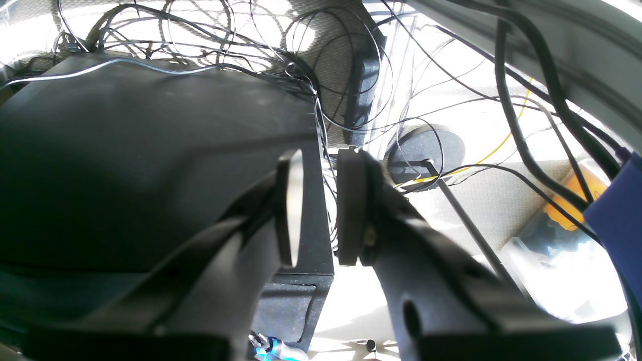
<question>Let me know the depth of the large black box at <151, 165>. Use cm. Tell me briefly.</question>
<answer>The camera is 31.0 cm from the large black box at <151, 165>.</answer>
<question>what is distance of point <104, 224> to the camera
Use cm. Tell me briefly.</question>
<answer>The depth is 24.5 cm.</answer>
<question>delta depth point <291, 326> vs point <55, 281>, in cm? Tell me briefly.</question>
<answer>About 8.1 cm.</answer>
